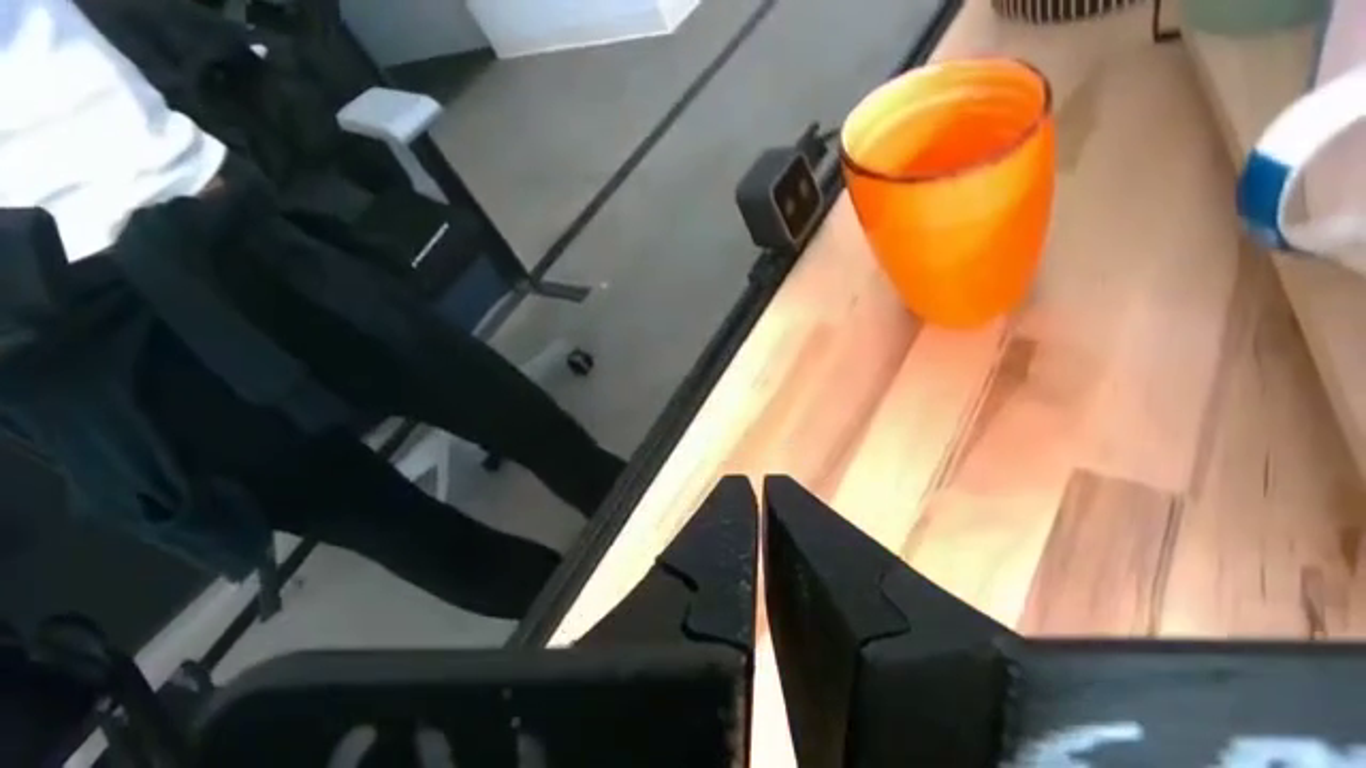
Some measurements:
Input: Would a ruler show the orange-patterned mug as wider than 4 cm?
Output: yes
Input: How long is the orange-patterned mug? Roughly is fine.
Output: That's around 12 cm.
